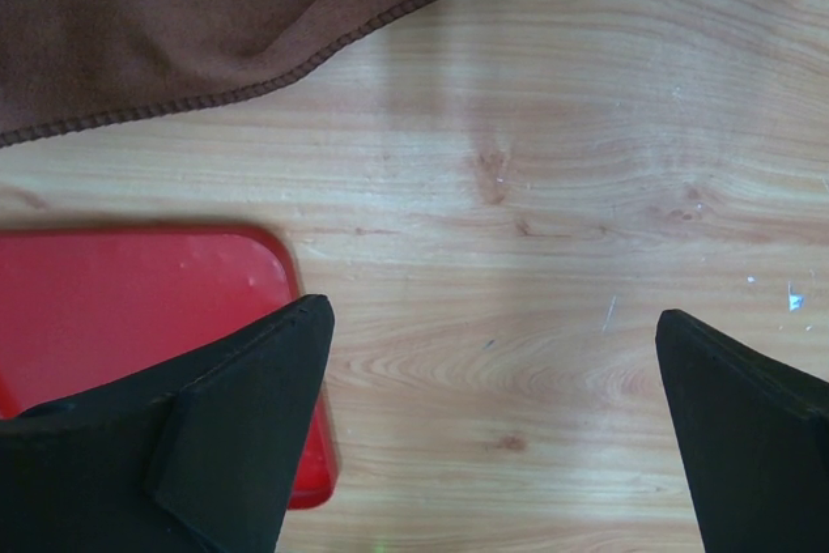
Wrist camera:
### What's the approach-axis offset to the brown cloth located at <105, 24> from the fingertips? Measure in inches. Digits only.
4.5

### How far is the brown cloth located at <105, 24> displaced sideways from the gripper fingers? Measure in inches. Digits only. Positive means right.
-5.8

